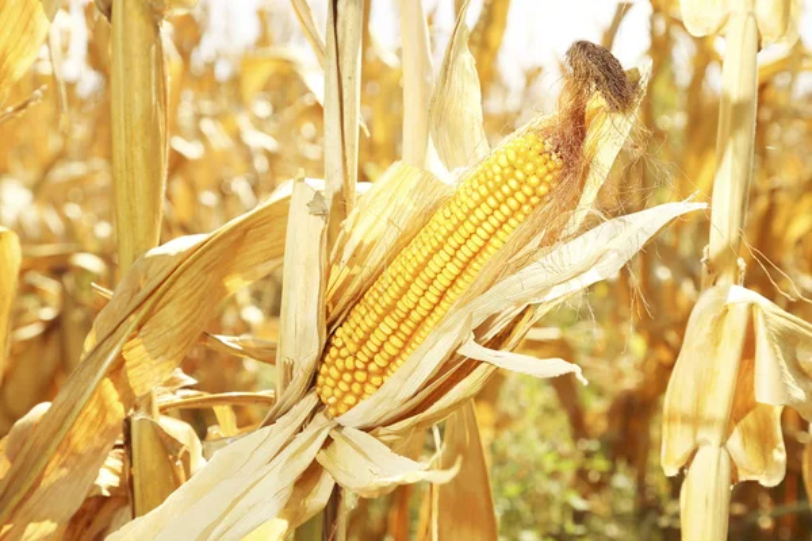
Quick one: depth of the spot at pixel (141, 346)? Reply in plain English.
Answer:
Around 74.4 centimeters.
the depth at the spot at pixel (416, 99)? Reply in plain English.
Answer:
Approximately 72.9 centimeters.
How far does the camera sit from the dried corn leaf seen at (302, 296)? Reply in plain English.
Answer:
Roughly 68.8 centimeters.
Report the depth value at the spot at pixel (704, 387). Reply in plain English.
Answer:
Around 71.0 centimeters.
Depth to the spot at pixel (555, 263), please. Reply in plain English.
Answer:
Close to 67.8 centimeters.
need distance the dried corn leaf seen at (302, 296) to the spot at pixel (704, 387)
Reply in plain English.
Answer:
Around 21.9 centimeters, point to point.
